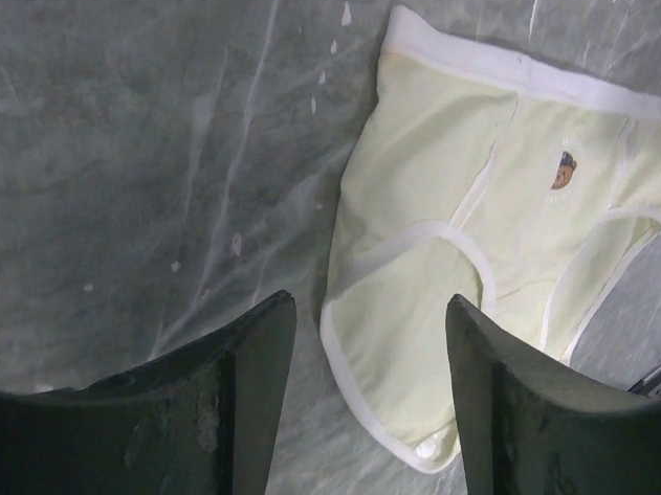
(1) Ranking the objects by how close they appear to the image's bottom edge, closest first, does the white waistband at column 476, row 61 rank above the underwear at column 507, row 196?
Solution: no
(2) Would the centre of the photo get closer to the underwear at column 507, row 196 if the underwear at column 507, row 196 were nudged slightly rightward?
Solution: no
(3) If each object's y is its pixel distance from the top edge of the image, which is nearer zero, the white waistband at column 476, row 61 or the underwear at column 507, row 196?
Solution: the white waistband
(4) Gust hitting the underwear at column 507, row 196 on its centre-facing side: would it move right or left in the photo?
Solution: right
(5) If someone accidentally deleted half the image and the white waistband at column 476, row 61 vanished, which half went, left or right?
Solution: right
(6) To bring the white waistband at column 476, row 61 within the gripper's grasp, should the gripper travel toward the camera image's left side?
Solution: no
